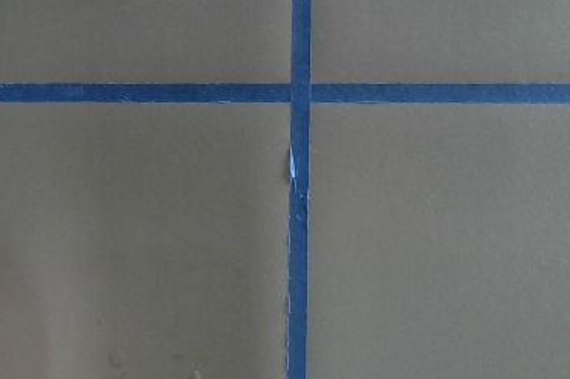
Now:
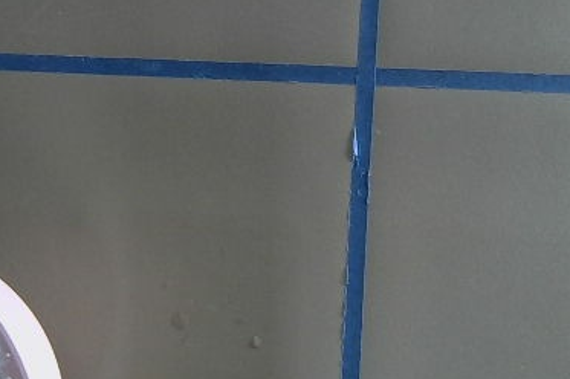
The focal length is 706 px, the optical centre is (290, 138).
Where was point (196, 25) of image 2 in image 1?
[119, 45]
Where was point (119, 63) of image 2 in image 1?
[40, 89]
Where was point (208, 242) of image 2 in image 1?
[142, 275]
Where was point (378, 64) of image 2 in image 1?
[313, 80]
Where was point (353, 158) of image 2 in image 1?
[291, 180]
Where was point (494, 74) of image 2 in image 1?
[435, 85]
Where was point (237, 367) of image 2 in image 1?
out of view
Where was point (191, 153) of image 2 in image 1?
[120, 182]
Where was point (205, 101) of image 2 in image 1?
[132, 126]
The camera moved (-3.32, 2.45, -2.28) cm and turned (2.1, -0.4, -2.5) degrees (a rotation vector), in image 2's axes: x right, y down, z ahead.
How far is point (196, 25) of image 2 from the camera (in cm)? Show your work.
In image 1: (119, 45)
Lens distortion: small
Corrected for the turn = (119, 45) rotated by (-2.1, 0.4, 2.5) degrees = (129, 64)
Disparity in x = 129 - 196 = -67 px
Pixels from centre = 129 - 290 = -161 px
Depth = (focal length * move right - pixels from centre * move ahead) / disparity = (706 * (-3.32) - (-161) * (-2.28)) / (-67) = (-2343.92 - 367.08) / (-67) = -2711 / (-67) = 40.5 cm
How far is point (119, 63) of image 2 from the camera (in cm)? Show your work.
In image 1: (40, 89)
Lens distortion: small
Corrected for the turn = (40, 89) rotated by (-2.1, 0.4, 2.5) degrees = (48, 104)
Disparity in x = 48 - 119 = -71 px
Pixels from centre = 48 - 290 = -242 px
Depth = (focal length * move right - pixels from centre * move ahead) / disparity = (706 * (-3.32) - (-242) * (-2.28)) / (-71) = (-2343.92 - 551.76) / (-71) = -2895.68 / (-71) = 40.8 cm
